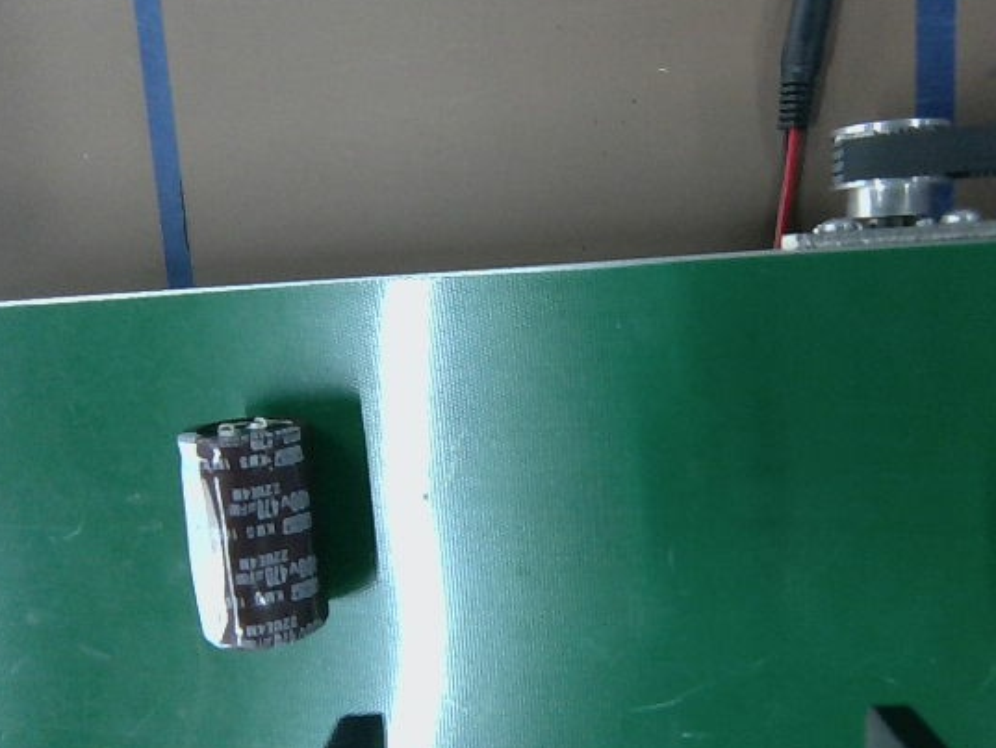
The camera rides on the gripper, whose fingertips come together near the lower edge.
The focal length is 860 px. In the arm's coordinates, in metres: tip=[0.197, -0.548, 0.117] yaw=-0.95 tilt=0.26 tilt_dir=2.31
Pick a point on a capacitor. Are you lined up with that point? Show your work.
Capacitor: at (256, 535)
Spot straight below the gripper: (659, 635)
Error right in the picture ≈ -0.096 m
Error up in the picture ≈ 0.024 m
Picture right, in the arm's axes = (cos(yaw), sin(yaw)) = (cos(-0.95), sin(-0.95)) = (0.582, -0.813)
Picture up, in the arm's axes = (-sin(yaw), cos(yaw)) = (0.813, 0.582)
Move = error right × picture right + error up × picture up = -0.096 × (0.582, -0.813) + 0.024 × (0.813, 0.582) = (-0.036, 0.092) m
New position = tip + move = (0.197, -0.548) + (-0.036, 0.092) = (0.161, -0.456) m
Distance to move = √((-0.036)² + 0.092²) = 0.099 m
Lined up (within 0.02 m)? 0.099 ≥ 0.02, so no
